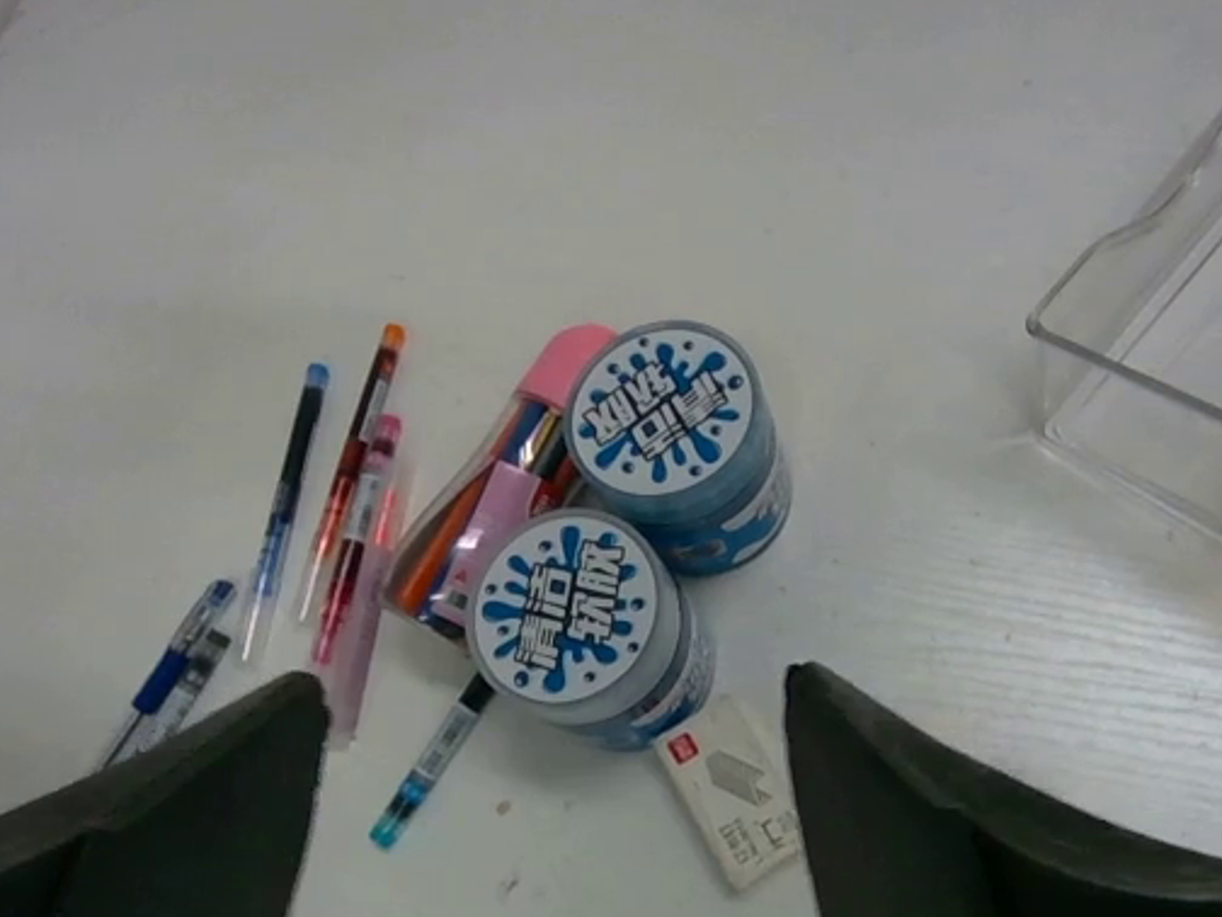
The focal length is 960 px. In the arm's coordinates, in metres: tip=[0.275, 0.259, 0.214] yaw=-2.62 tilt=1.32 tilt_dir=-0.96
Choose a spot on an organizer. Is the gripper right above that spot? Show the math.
Organizer: pixel (1198, 333)
Going straight down, the gripper lands at: (759, 843)
Offset right in the picture: about 0.162 m
Offset up in the picture: about 0.159 m
Picture right, in the arm's axes = (cos(yaw), sin(yaw)) = (cos(-2.62), sin(-2.62)) = (-0.867, -0.498)
Picture up, in the arm's axes = (-sin(yaw), cos(yaw)) = (0.498, -0.867)
Move = offset right * picture right + offset up * picture up = 0.162 * (-0.867, -0.498) + 0.159 * (0.498, -0.867) = (-0.061, -0.219) m
New position = tip + move = (0.275, 0.259) + (-0.061, -0.219) = (0.214, 0.040) m
Length of the move = sqrt((-0.061)^2 + (-0.219)^2) = 0.227 m
Lined up (within 0.02 m)? 0.227 >= 0.02, so no
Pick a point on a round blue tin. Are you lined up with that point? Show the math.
Round blue tin: pixel (670, 425)
Going straight down, the gripper lands at: (759, 843)
Offset right in the picture: about -0.007 m
Offset up in the picture: about 0.117 m
Picture right, in the arm's axes = (cos(yaw), sin(yaw)) = (cos(-2.62), sin(-2.62)) = (-0.867, -0.498)
Picture up, in the arm's axes = (-sin(yaw), cos(yaw)) = (0.498, -0.867)
Move = offset right * picture right + offset up * picture up = -0.007 * (-0.867, -0.498) + 0.117 * (0.498, -0.867) = (0.064, -0.098) m
New position = tip + move = (0.275, 0.259) + (0.064, -0.098) = (0.339, 0.161) m
Length of the move = sqrt(0.064^2 + (-0.098)^2) = 0.117 m
Lined up (within 0.02 m)? 0.117 >= 0.02, so no
